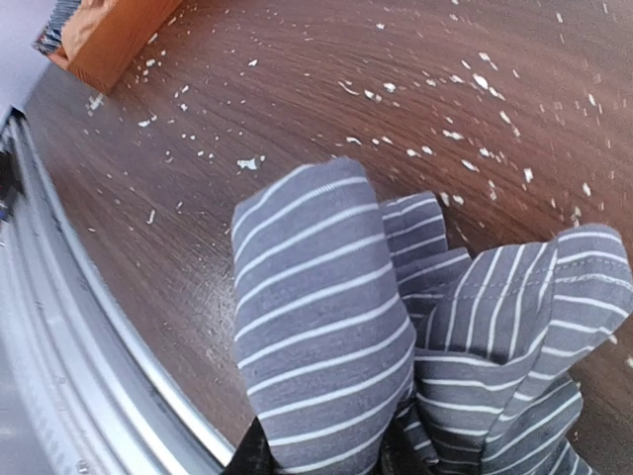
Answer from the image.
Point (125, 74) has a depth from the camera of 211 millimetres.
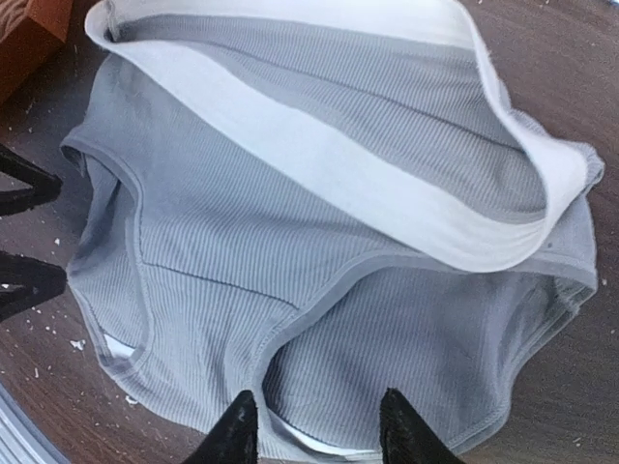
Point (328, 165) has a depth from the camera of 141 millimetres.
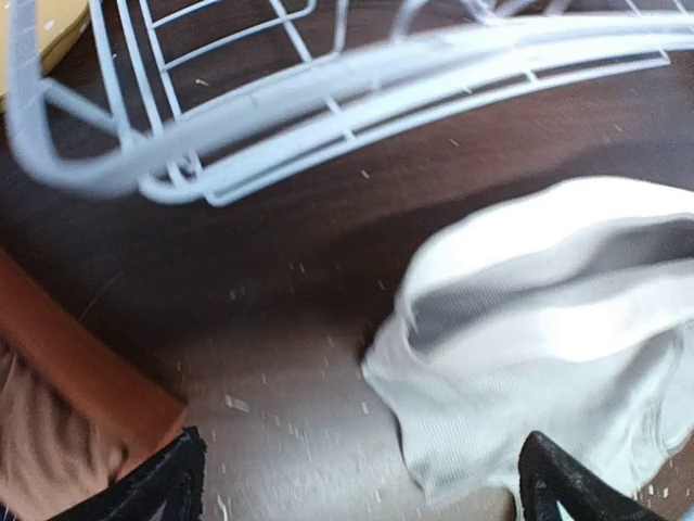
Point (442, 435) has a depth from the camera of 170 millimetres.
